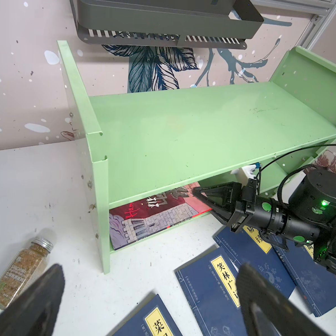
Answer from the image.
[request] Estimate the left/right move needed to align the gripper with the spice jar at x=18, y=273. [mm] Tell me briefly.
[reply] Roughly 233 mm left for the spice jar at x=18, y=273.
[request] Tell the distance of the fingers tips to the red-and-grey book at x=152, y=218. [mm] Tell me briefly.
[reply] Close to 267 mm.
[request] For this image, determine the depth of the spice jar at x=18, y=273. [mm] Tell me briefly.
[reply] Somewhere near 338 mm.
